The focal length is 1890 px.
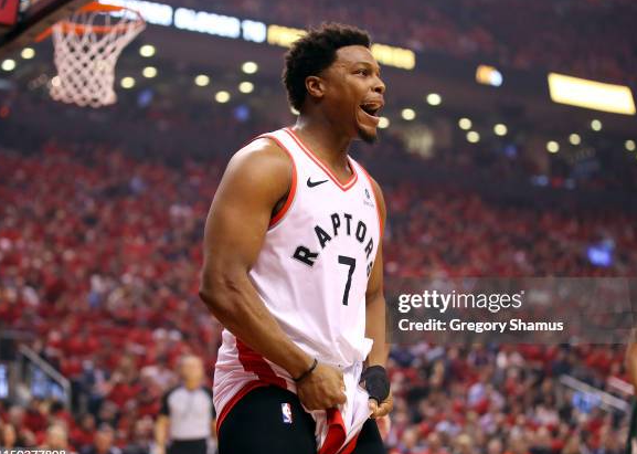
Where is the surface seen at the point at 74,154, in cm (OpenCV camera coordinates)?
(-612, -183, 4755)

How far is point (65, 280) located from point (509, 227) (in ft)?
74.1

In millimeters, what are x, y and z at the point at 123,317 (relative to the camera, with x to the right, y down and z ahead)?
(-3533, 1637, 34259)

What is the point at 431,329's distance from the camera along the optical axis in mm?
11255

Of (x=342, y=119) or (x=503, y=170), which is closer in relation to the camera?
(x=342, y=119)

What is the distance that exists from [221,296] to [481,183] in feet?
172

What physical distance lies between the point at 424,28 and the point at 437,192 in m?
6.40

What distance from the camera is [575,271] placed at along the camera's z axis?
52.0 metres

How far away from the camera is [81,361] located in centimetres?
3004

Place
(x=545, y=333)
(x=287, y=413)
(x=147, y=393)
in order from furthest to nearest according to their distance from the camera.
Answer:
1. (x=147, y=393)
2. (x=545, y=333)
3. (x=287, y=413)

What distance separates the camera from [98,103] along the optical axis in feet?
90.1

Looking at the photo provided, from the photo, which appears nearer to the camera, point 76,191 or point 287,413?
point 287,413

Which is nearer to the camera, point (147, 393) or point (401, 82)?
point (147, 393)

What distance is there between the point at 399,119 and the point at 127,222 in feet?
69.5

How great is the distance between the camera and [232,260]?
580cm

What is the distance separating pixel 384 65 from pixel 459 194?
556 cm

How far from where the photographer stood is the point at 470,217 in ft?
181

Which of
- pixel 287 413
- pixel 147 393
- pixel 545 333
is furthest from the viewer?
pixel 147 393

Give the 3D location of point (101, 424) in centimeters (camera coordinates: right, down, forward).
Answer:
(-291, 264, 2533)

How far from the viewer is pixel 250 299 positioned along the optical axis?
5.75m

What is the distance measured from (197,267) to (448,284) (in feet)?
93.2

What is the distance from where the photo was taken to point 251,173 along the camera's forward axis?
5.88m

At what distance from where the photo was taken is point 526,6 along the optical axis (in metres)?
66.1
